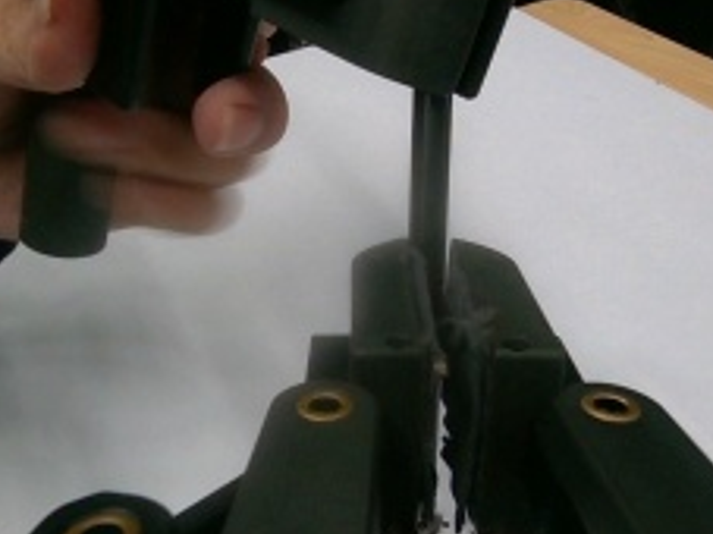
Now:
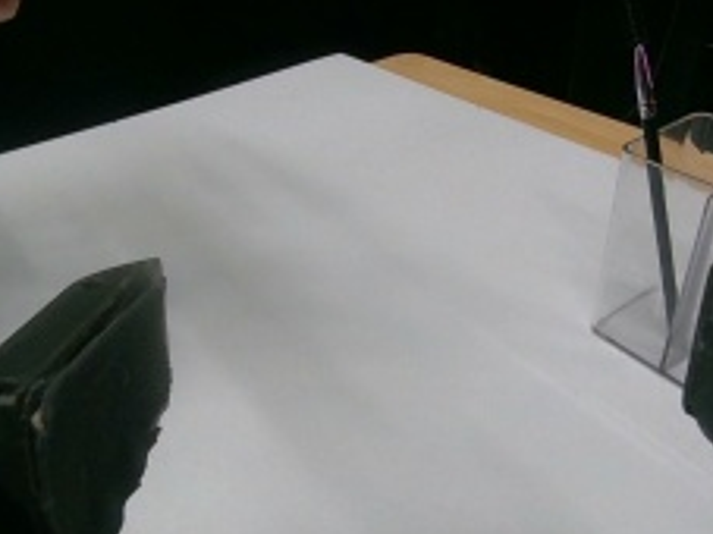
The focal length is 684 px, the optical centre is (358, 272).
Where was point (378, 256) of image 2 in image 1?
[541, 281]
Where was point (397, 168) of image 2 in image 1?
[560, 159]
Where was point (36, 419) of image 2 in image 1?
on the gripper
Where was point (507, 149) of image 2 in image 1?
[694, 145]
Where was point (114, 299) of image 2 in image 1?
on the gripper
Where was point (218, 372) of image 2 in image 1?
hidden
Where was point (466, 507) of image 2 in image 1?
out of view
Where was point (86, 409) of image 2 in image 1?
on the gripper
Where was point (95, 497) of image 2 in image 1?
on the gripper
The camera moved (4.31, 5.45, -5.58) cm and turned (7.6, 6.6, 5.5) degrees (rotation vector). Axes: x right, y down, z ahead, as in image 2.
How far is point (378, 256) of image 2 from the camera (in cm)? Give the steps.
Same point in image 1: (541, 281)
Lens distortion: small
Corrected for the turn = (541, 281) rotated by (-7.6, -6.6, -5.5) degrees = (464, 357)
Parallax in y = 357 - 256 = 101 px
Pixels from centre = 357 - 272 = 85 px
Depth = (focal length * move down - pixels from centre * move ahead) / parallax = (684 * 5.45 - 85 * (-5.58)) / 101 = (3727.8 - (-474.3)) / 101 = 4202.1 / 101 = 41.6 cm
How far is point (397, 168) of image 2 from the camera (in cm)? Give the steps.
Same point in image 1: (560, 159)
Lens distortion: small
Corrected for the turn = (560, 159) rotated by (-7.6, -6.6, -5.5) degrees = (468, 238)
Parallax in x = 468 - 397 = 71 px
Pixels from centre = 468 - 358 = 110 px
Depth = (focal length * move right - pixels from centre * move ahead) / parallax = (684 * 4.31 - 110 * (-5.58)) / 71 = (2948.04 - (-613.8)) / 71 = 3561.84 / 71 = 50.2 cm
